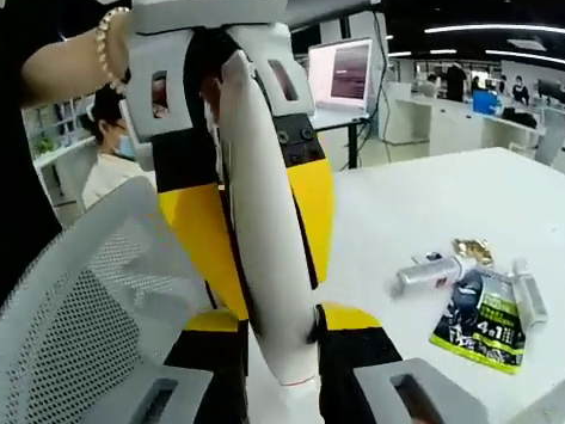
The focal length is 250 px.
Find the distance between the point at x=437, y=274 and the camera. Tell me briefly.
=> Close to 24.8 centimeters.
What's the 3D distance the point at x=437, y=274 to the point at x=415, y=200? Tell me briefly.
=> The distance is about 26.0 centimeters.
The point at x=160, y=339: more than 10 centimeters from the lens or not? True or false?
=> True.
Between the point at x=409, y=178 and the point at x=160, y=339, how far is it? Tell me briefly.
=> ~60.5 centimeters
